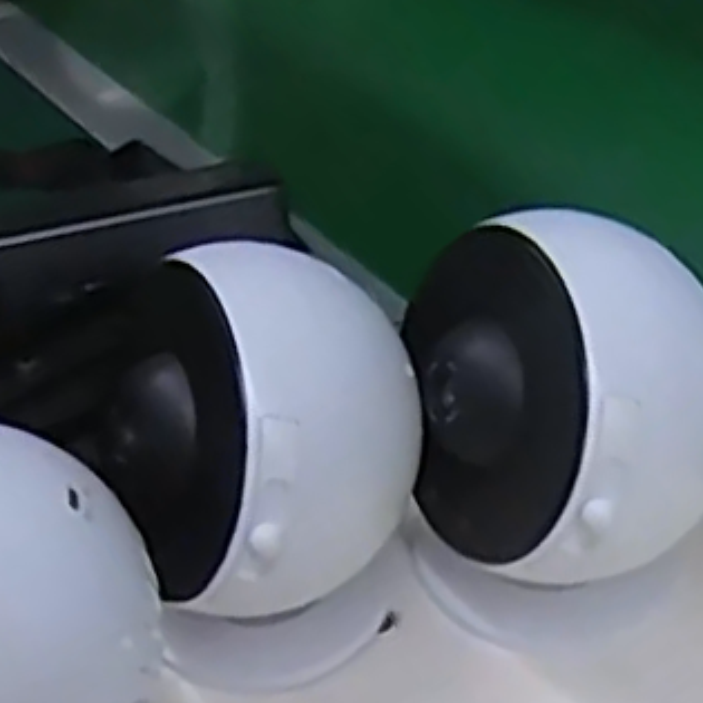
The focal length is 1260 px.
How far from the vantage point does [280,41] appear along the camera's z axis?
1.56 m

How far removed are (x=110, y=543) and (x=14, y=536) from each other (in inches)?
0.90

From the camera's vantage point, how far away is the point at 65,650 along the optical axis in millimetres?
299

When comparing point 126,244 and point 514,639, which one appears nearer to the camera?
point 514,639

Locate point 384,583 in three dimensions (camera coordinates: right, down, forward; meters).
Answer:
(0.011, 0.074, 0.419)

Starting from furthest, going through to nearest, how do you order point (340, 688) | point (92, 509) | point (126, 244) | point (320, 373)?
point (126, 244), point (340, 688), point (320, 373), point (92, 509)

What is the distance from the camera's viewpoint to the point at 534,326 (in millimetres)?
352

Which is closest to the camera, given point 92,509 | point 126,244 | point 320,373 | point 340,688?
point 92,509

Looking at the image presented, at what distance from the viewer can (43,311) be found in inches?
19.54

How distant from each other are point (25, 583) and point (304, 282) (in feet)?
0.37

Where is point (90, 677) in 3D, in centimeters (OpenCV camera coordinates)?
(-6.1, 7.5, 30.3)

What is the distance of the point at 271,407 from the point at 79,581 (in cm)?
6.5

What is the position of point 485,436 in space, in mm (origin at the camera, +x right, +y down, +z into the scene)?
(38, 24, 364)

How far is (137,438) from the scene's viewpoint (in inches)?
14.42

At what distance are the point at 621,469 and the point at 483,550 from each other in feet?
0.17

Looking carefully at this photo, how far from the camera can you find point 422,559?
1.406 feet

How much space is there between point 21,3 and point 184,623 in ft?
2.08

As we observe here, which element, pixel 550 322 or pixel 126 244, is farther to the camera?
pixel 126 244

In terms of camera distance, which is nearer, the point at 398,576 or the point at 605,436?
the point at 605,436

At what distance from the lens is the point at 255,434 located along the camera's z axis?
13.04 inches

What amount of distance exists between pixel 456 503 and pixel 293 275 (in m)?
0.08

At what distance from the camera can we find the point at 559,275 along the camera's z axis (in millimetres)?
347

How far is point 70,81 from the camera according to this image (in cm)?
95.4
